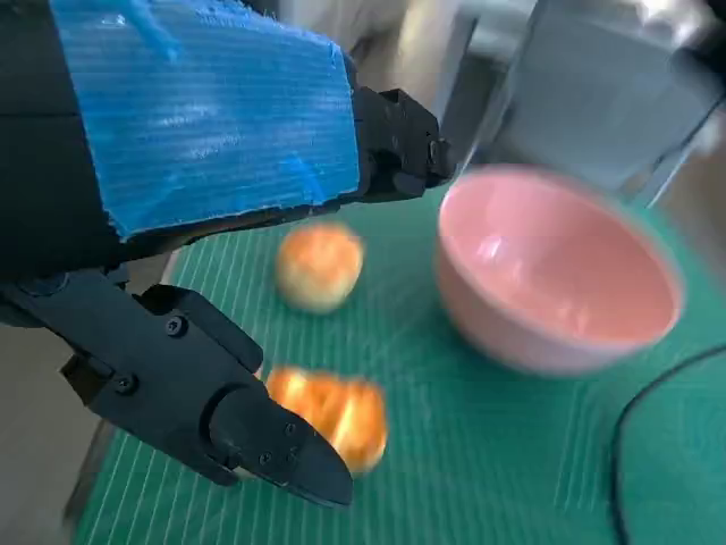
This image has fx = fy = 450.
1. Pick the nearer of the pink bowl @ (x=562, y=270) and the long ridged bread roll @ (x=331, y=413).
The long ridged bread roll
